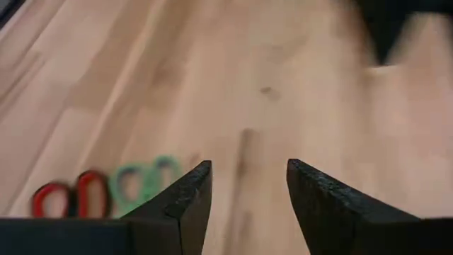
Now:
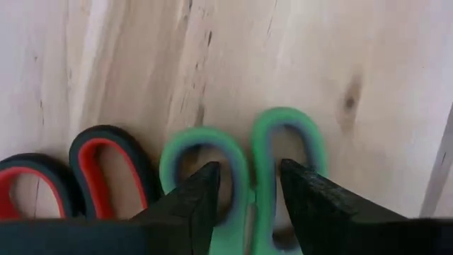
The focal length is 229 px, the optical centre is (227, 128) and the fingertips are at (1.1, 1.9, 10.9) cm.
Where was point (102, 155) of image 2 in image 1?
[89, 183]
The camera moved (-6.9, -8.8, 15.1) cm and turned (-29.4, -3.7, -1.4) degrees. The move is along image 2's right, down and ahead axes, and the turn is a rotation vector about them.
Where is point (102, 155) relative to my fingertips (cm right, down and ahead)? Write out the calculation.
Match in image 1: (89, 183)
Lens distortion: small
Without the rotation = (89, 183) rotated by (29.4, 3.7, 1.4) degrees = (107, 60)
Disparity in y = 60 - 155 = -95 px
Pixels from centre = 60 - 128 = -68 px
Depth = (focal length · move down - pixels from centre · move ahead) / disparity = (229 · (-8.8) - (-68) · 15.1) / (-95) = (-2015.2 - (-1026.8)) / (-95) = -988.4 / (-95) = 10.4 cm
Right of the camera = (x - centre x) · depth / focal length = (102 - 227) · 10.4 / 229 = -5.7 cm
Down from the camera = (y - centre y) · depth / focal length = (155 - 128) · 10.4 / 229 = 1.2 cm
Offset = (right, down, depth) - fingertips = (-5.7, 1.2, 10.4) - (1.1, 1.9, 10.9) = (-6.8, -0.7, -0.5) cm
Between the fingers? no
